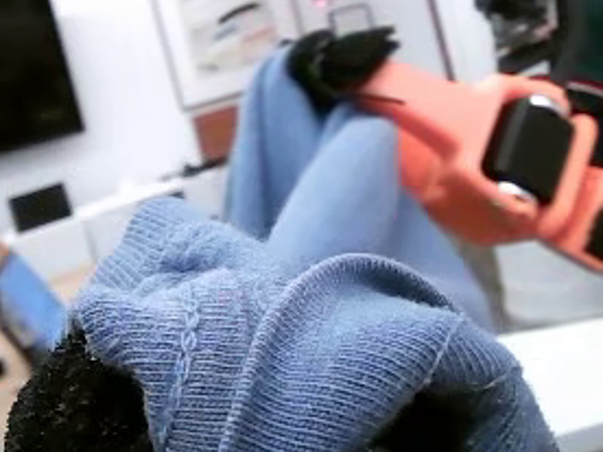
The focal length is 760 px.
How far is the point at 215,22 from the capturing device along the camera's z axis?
3439 mm

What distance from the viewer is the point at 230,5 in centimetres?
346.3

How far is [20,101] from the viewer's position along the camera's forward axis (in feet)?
10.159

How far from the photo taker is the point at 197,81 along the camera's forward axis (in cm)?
343.4

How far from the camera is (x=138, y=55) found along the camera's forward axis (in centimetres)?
332.0

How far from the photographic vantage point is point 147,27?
131.13 inches

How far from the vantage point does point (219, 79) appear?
346.7cm

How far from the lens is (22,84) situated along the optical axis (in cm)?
309.3
